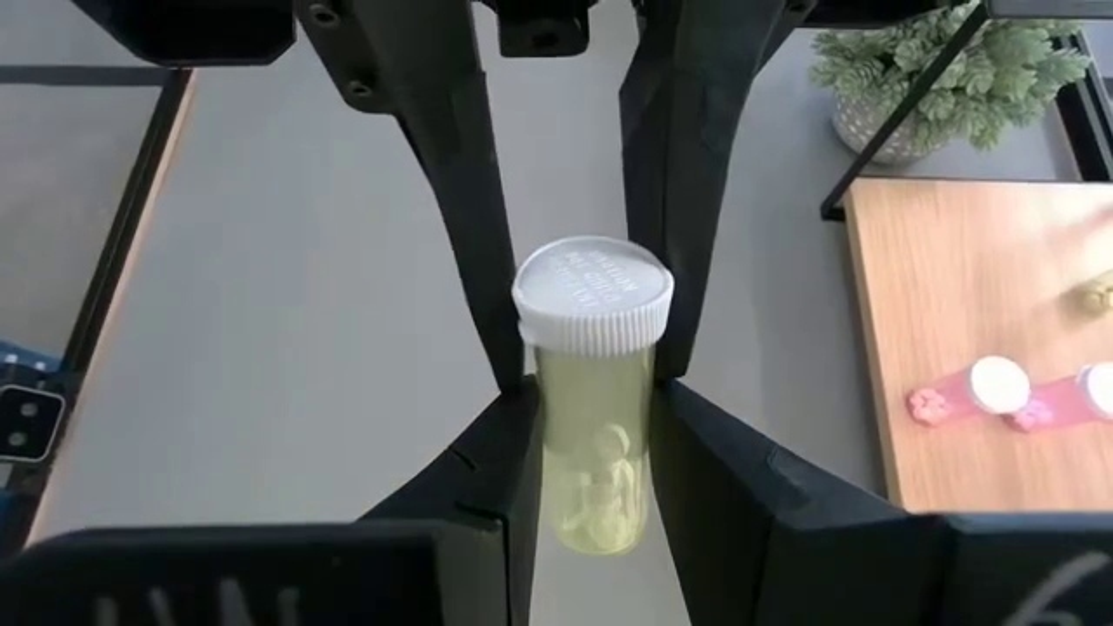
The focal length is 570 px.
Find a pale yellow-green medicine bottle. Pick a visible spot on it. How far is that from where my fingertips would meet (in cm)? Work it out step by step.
Where the fingertips would meet: pixel (604, 410), depth: about 10.9 cm
Pale yellow-green medicine bottle: pixel (593, 284), depth: about 8.9 cm
Forward = object depth - fingertip depth = 8.9 - 10.9 = -2.0 cm
Right of the fingertips: about -0.4 cm
Down from the fingertips: about -2.3 cm
Distance = sqrt(forward^2 + right^2 + down^2) = sqrt((-2.0)^2 + (-0.4)^2 + (-2.3)^2) = 3.1 cm
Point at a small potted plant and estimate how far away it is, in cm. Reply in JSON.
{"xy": [995, 89], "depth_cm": 33.6}
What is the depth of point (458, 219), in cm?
9.3
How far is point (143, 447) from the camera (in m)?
0.372
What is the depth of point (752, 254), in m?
0.408
